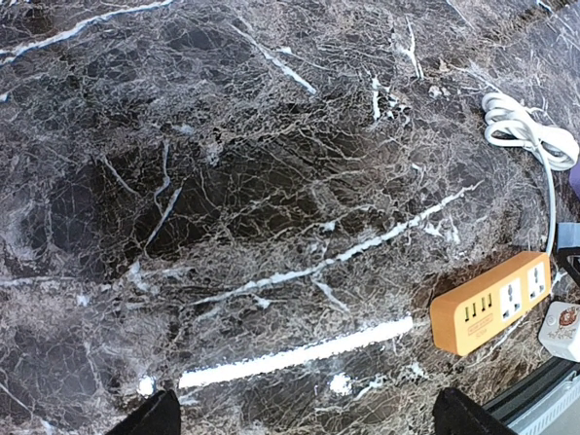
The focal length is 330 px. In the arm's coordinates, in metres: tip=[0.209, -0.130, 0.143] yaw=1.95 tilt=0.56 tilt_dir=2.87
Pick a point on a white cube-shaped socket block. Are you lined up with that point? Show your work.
White cube-shaped socket block: pixel (567, 331)
Where the gripper would land: (239, 320)
Error right in the image ≈ 0.356 m
Error up in the image ≈ -0.061 m
Image right, in the arm's axes = (cos(yaw), sin(yaw)) = (cos(1.95), sin(1.95)) = (-0.370, 0.929)
Image up, in the arm's axes = (-sin(yaw), cos(yaw)) = (-0.929, -0.370)
Move = error right × image right + error up × image up = 0.356 × (-0.370, 0.929) + (-0.061) × (-0.929, -0.370) = (-0.075, 0.353) m
Target = tip + move = (0.209, -0.130) + (-0.075, 0.353) = (0.134, 0.223) m
Distance to move = √((-0.075)² + 0.353²) = 0.361 m
Lined up (within 0.02 m)? 0.361 ≥ 0.02, so no
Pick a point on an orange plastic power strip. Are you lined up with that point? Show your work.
Orange plastic power strip: pixel (468, 315)
Where the gripper would land: (239, 320)
Error right in the image ≈ 0.178 m
Error up in the image ≈ -0.012 m
Image right, in the arm's axes = (cos(yaw), sin(yaw)) = (cos(1.95), sin(1.95)) = (-0.370, 0.929)
Image up, in the arm's axes = (-sin(yaw), cos(yaw)) = (-0.929, -0.370)
Move = error right × image right + error up × image up = 0.178 × (-0.370, 0.929) + (-0.012) × (-0.929, -0.370) = (-0.055, 0.170) m
Target = tip + move = (0.209, -0.130) + (-0.055, 0.170) = (0.154, 0.040) m
Distance to move = √((-0.055)² + 0.170²) = 0.179 m
Lined up (within 0.02 m)? 0.179 ≥ 0.02, so no
